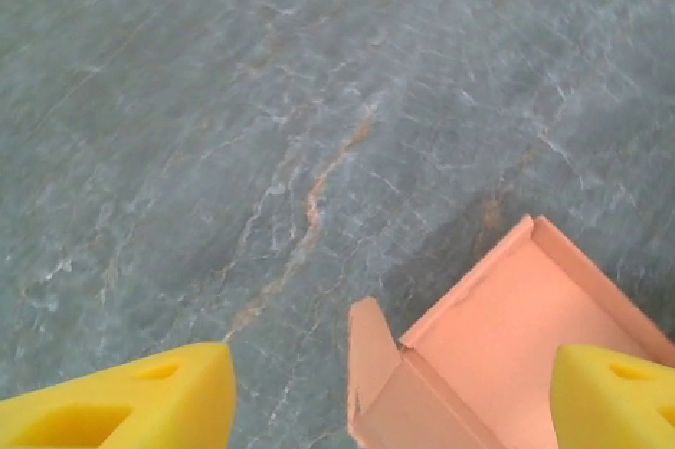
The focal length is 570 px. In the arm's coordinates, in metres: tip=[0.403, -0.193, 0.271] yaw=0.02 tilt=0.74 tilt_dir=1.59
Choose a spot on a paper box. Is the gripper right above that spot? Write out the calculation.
Paper box: at (507, 382)
Spot straight below the gripper: (397, 339)
Error right in the picture ≈ 0.065 m
Error up in the picture ≈ -0.024 m
Picture right, in the arm's axes = (cos(yaw), sin(yaw)) = (cos(0.02), sin(0.02)) = (1.000, 0.020)
Picture up, in the arm's axes = (-sin(yaw), cos(yaw)) = (-0.020, 1.000)
Move = error right × picture right + error up × picture up = 0.065 × (1.000, 0.020) + (-0.024) × (-0.020, 1.000) = (0.065, -0.023) m
New position = tip + move = (0.403, -0.193) + (0.065, -0.023) = (0.468, -0.216) m
Distance to move = √(0.065² + (-0.023)²) = 0.069 m
Lined up (within 0.02 m)? 0.069 ≥ 0.02, so no
